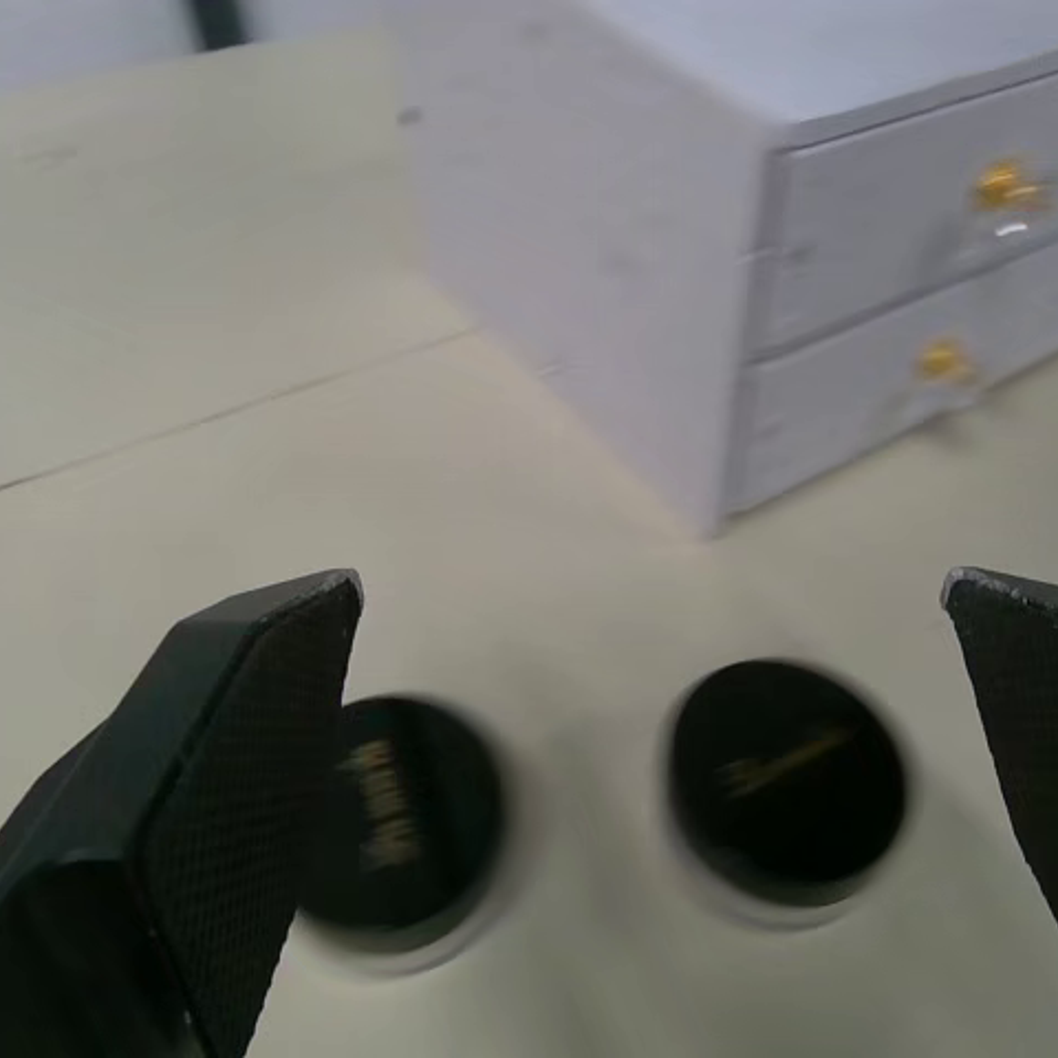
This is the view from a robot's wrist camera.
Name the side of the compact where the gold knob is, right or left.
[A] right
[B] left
A
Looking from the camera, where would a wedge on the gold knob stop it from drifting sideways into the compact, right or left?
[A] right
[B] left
B
